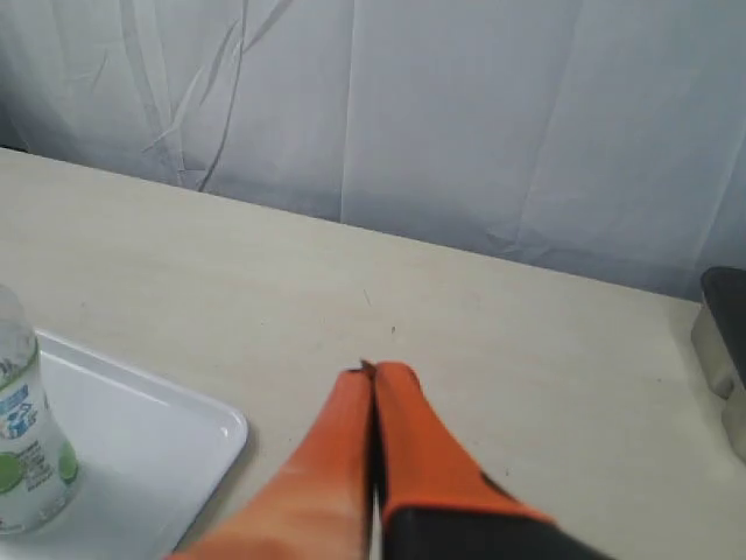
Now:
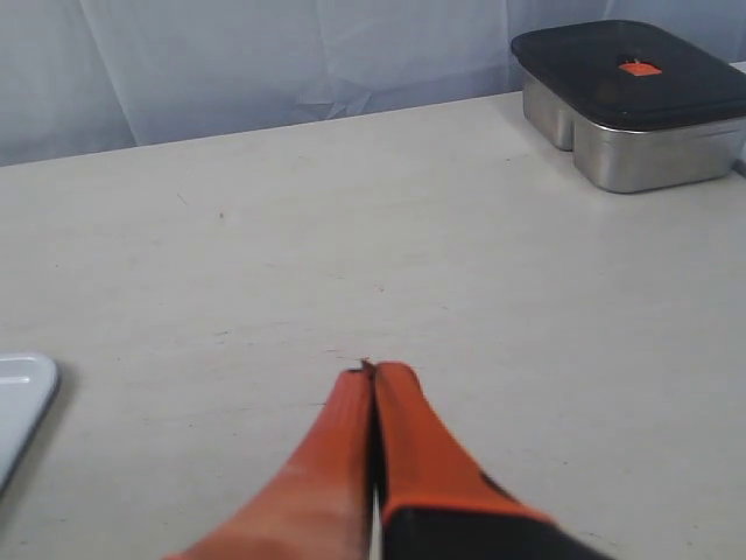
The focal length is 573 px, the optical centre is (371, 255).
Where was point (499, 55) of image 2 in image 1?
[686, 261]
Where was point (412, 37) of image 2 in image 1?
[609, 218]
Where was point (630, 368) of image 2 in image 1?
out of view
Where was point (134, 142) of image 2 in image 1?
[339, 217]
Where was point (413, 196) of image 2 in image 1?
[560, 383]
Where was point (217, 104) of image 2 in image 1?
[417, 210]
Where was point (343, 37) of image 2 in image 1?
[547, 198]
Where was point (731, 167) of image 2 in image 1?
out of view
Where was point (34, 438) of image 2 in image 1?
[219, 486]
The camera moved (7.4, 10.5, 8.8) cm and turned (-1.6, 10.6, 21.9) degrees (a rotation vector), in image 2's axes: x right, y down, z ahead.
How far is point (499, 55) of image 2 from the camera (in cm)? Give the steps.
Same point in image 1: (686, 261)
Lens distortion: small
Without the rotation = (686, 261) rotated by (1.6, -10.6, -21.9) degrees = (541, 155)
Disparity in y = 155 − 55 = 100 px
Pixels from centre = 155 − 255 = -100 px
Depth = (focal length × move down − pixels from centre × move ahead) ÷ disparity = (573 × 10.5 − (-100) × 8.8) ÷ 100 = (6016.5 − (-880)) ÷ 100 = 6896.5 ÷ 100 = 69.0 cm
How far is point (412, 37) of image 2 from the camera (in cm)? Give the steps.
Same point in image 1: (609, 218)
Lens distortion: small
Without the rotation = (609, 218) rotated by (1.6, -10.6, -21.9) degrees = (464, 142)
Disparity in y = 142 − 37 = 105 px
Pixels from centre = 142 − 255 = -113 px
Depth = (focal length × move down − pixels from centre × move ahead) ÷ disparity = (573 × 10.5 − (-113) × 8.8) ÷ 105 = (6016.5 − (-994.4)) ÷ 105 = 7010.9 ÷ 105 = 66.8 cm
